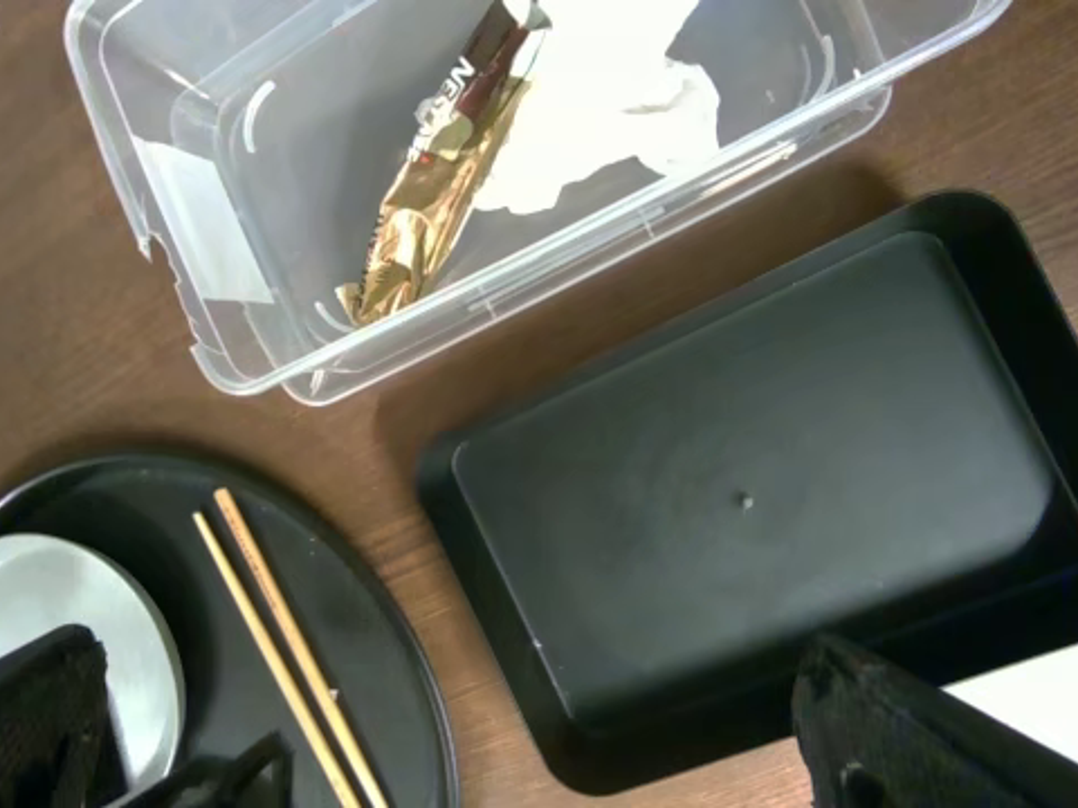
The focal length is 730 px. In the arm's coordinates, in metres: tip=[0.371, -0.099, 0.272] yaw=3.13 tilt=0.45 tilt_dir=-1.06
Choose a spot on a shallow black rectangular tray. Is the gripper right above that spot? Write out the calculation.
Shallow black rectangular tray: at (838, 463)
Where the gripper would land: (579, 451)
Error right in the image ≈ 0.119 m
Error up in the image ≈ -0.002 m
Image right, in the arm's axes = (cos(yaw), sin(yaw)) = (cos(3.13), sin(3.13)) = (-1.000, 0.012)
Image up, in the arm's axes = (-sin(yaw), cos(yaw)) = (-0.012, -1.000)
Move = error right * image right + error up * image up = 0.119 * (-1.000, 0.012) + (-0.002) * (-0.012, -1.000) = (-0.119, 0.003) m
Target = tip + move = (0.371, -0.099) + (-0.119, 0.003) = (0.252, -0.096) m
Length of the move = sqrt((-0.119)^2 + 0.003^2) = 0.119 m
Lined up (within 0.02 m)? 0.119 >= 0.02, so no
